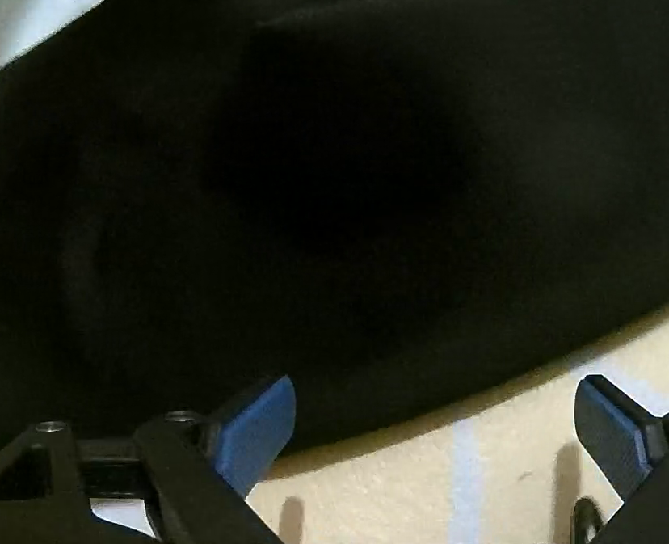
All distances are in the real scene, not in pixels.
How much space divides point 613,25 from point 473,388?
0.393 feet

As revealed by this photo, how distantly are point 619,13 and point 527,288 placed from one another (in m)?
0.10

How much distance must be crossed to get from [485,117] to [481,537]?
4.68 inches

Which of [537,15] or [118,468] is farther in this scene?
[537,15]

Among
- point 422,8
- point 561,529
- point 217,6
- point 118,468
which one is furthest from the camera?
point 217,6

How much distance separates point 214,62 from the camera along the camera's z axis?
0.24 m

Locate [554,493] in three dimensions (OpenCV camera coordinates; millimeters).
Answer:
(54, 58, 137)

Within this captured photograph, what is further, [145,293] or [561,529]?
[145,293]

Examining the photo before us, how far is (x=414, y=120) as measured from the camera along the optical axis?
176mm

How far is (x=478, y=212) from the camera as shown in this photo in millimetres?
163

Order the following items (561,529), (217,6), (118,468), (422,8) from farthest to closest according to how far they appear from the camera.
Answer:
(217,6)
(422,8)
(561,529)
(118,468)

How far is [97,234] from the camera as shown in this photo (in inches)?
9.25

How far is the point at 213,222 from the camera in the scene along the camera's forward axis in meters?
0.20

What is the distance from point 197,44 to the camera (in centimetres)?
25.7

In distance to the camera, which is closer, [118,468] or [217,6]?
[118,468]

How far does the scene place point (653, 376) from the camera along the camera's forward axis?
134mm

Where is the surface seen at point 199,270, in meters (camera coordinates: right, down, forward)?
(-0.046, 0.000, 0.200)

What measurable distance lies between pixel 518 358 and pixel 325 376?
0.178 ft

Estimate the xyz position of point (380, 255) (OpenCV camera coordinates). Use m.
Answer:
(0.013, -0.005, 0.172)

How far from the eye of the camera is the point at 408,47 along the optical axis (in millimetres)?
180

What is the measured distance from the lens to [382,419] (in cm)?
16.2

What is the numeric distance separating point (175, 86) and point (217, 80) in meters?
0.03

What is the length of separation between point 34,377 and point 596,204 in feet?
0.72
